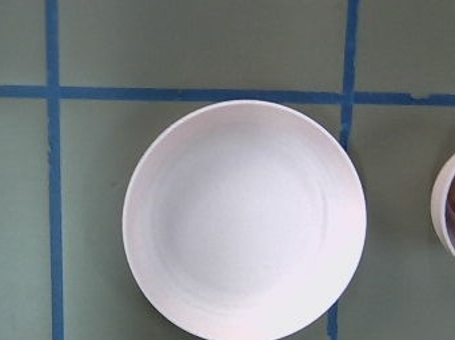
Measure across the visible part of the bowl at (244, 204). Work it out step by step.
True size ≈ 19.6 cm
Opposite edges: (123, 222), (364, 222)
Apparent size = 364 - 123 = 241 px
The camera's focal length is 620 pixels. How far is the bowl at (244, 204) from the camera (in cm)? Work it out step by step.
Distance = focal length · true size / apparent size = 620 · 19.6 / 241 = 50.4 cm
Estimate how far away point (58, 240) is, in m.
0.52
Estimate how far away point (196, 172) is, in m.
0.51
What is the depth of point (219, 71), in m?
0.50
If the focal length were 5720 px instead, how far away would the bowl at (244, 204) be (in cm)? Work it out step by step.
Distance = focal length · true size / apparent size = 5720 · 19.6 / 241 = 465.2 cm
